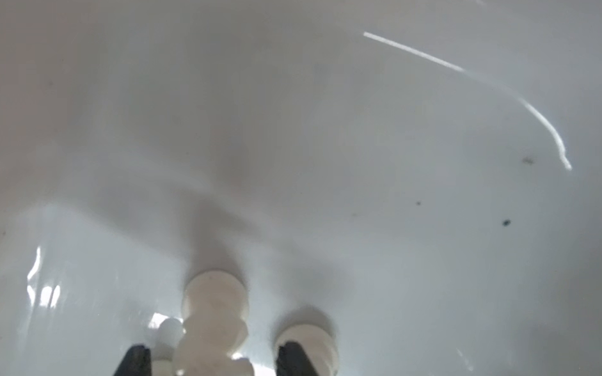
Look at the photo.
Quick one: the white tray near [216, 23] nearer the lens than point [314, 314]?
yes
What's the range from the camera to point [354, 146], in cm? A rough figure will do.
11
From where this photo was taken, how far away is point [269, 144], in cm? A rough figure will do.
11
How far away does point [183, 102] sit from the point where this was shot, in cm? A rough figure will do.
10
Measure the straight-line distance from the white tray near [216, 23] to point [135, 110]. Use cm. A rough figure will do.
3
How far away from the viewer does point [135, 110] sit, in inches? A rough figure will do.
4
